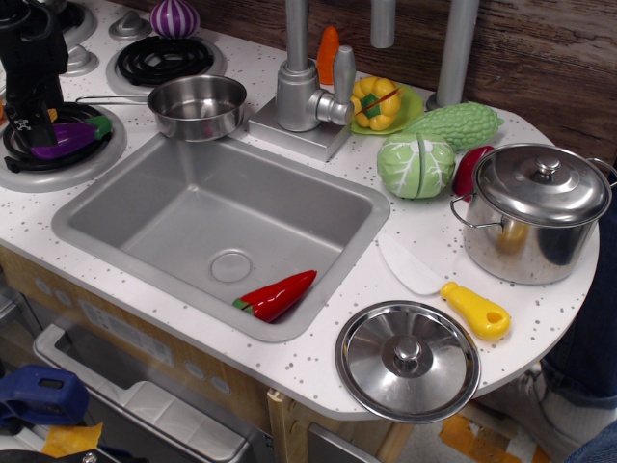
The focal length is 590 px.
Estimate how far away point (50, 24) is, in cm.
45.0
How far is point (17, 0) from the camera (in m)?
0.44
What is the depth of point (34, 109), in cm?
47.0
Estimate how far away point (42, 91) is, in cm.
53.7
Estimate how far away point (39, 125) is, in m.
0.48
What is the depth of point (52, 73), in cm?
47.6
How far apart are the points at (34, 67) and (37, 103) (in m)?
0.03
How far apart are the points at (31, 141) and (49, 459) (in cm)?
32.4
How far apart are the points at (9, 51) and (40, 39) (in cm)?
2.8
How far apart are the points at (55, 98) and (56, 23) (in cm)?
9.6
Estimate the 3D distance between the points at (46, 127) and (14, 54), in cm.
6.0
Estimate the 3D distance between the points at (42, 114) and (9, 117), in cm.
2.6
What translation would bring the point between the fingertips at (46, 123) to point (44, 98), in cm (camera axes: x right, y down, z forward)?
-0.7, -2.5, 1.2
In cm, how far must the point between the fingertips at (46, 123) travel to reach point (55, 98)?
2.9
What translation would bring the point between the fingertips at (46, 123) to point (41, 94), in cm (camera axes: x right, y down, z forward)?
-0.8, -2.9, 0.8
